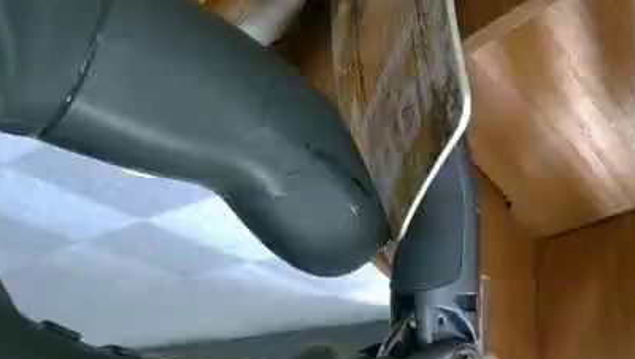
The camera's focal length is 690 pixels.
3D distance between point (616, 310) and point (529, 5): 12.7 centimetres
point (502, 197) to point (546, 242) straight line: 2.5 centimetres
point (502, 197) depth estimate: 22.6 centimetres
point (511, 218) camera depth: 22.7 centimetres
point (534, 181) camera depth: 21.6 centimetres
